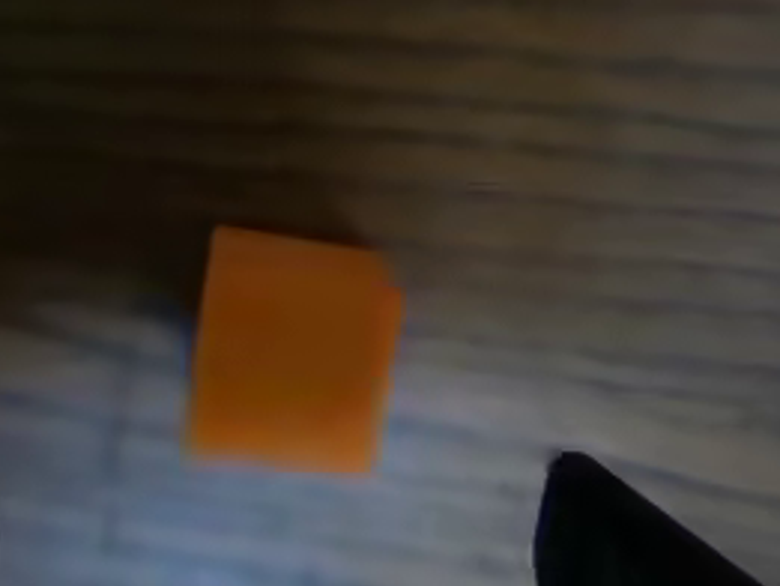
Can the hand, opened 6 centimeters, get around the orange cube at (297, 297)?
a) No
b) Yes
b
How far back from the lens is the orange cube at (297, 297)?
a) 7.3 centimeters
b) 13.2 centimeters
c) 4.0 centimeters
b
